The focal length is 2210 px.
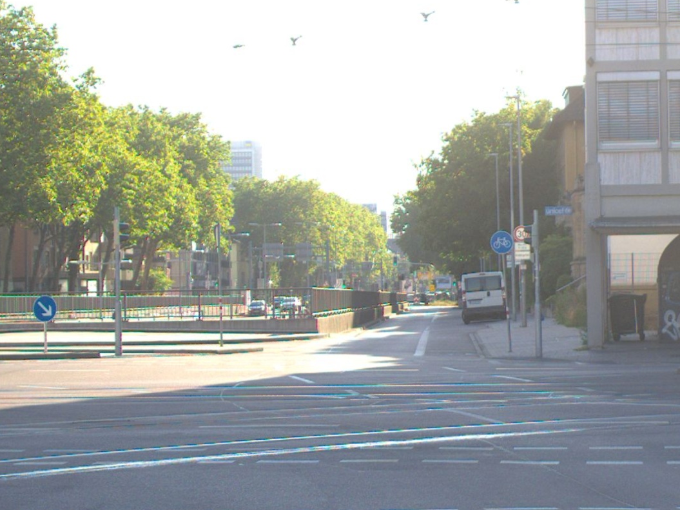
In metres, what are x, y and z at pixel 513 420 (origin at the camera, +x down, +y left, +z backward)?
(1.84, -1.94, -24.66)

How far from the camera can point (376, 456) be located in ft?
64.1

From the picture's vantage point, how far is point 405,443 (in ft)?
69.7

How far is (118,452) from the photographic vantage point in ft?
68.5

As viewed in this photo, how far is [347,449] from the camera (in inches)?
800

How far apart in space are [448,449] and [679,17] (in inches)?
1420

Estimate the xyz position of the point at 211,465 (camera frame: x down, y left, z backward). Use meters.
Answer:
(1.78, 1.10, -18.88)

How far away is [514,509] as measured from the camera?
1507cm

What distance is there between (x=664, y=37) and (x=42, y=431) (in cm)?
3379

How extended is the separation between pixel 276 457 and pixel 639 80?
36.5 m

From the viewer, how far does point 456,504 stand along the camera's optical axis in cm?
1535

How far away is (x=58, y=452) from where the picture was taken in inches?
809

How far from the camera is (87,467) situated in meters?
19.0

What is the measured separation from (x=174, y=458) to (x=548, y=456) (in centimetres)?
331

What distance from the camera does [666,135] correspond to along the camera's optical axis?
54.7 metres

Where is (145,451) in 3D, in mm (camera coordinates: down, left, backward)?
(1815, 1801, -20623)

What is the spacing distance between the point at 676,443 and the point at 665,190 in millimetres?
34507
